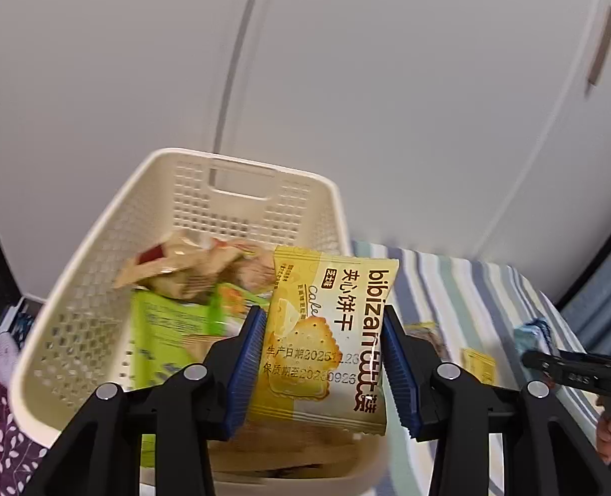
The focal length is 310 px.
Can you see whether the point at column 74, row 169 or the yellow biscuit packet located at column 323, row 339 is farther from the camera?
The point at column 74, row 169
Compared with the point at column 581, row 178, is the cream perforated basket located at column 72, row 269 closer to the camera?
Yes
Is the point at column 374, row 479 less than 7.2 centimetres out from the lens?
No
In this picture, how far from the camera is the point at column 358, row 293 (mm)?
109 millimetres
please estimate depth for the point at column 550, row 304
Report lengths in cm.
47.8 centimetres
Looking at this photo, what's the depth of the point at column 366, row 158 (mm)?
363 millimetres
